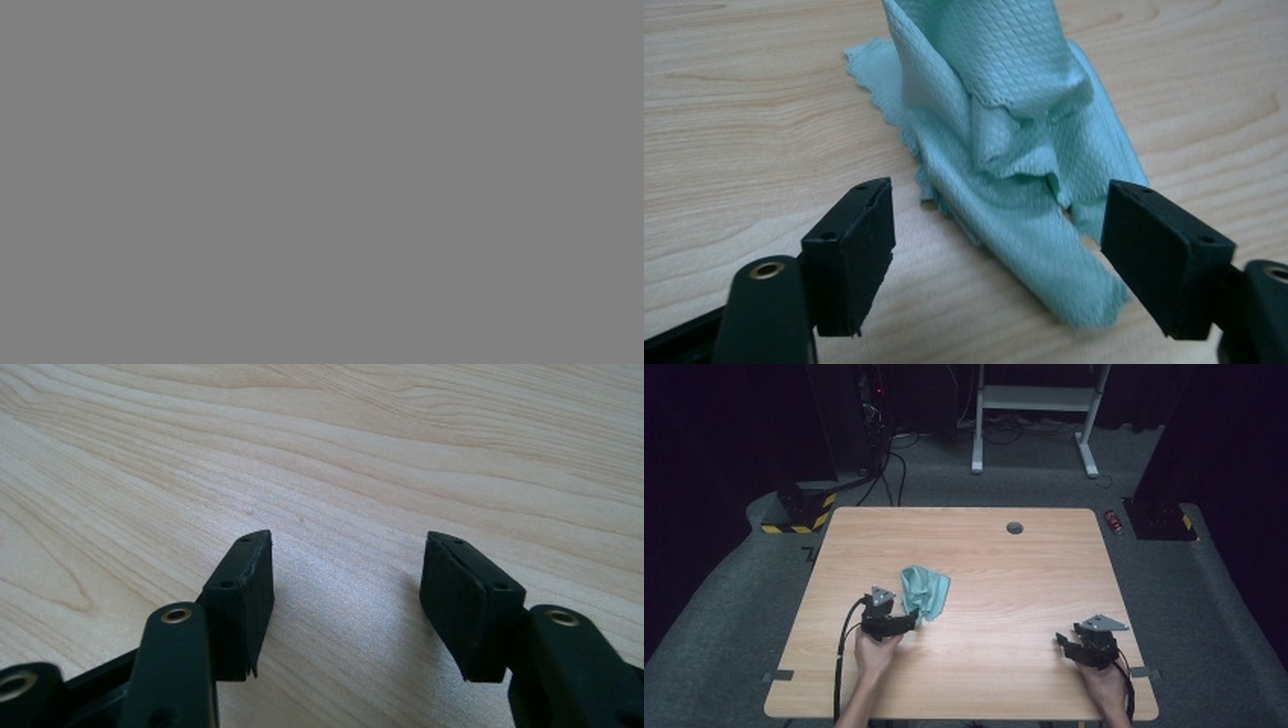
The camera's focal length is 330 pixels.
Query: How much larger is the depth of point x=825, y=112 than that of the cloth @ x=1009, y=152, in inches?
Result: 1.3
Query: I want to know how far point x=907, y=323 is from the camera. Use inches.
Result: 4.5
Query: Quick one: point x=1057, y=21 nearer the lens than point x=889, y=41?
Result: yes
